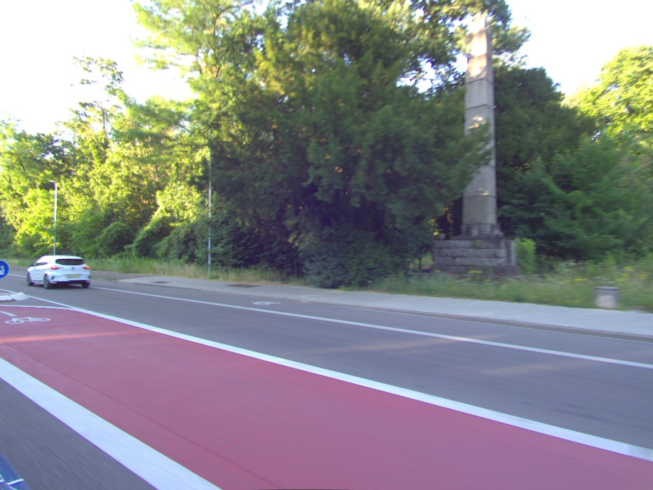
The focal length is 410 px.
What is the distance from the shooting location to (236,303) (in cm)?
1247

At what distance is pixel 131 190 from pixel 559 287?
42.8m

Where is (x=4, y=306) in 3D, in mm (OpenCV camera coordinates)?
(-9519, 1754, 11555)

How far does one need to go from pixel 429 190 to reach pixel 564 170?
8459 mm

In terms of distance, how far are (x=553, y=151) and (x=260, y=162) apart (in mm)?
13217

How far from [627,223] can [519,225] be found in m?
5.58

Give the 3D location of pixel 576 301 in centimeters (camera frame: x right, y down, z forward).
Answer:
(682, 151, 1154)

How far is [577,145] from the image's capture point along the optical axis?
20.9m

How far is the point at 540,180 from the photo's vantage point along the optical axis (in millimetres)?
18003

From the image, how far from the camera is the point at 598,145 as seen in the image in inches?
667

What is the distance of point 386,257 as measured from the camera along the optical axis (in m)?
15.3

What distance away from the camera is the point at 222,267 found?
75.4 feet

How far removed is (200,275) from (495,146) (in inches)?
649

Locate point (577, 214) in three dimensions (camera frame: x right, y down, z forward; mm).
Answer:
(10555, -1241, 17775)

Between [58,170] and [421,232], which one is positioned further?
[58,170]

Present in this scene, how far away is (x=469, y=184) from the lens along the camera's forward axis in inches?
514

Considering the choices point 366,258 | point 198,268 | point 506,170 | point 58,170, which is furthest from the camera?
point 58,170

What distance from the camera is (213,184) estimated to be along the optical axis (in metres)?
15.9

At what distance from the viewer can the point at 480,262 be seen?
17.4 metres

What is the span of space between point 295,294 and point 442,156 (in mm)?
6872

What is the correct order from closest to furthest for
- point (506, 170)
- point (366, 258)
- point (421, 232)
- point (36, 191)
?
point (366, 258) → point (421, 232) → point (506, 170) → point (36, 191)

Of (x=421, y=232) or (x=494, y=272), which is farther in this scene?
(x=421, y=232)

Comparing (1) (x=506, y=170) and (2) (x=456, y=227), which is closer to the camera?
(1) (x=506, y=170)
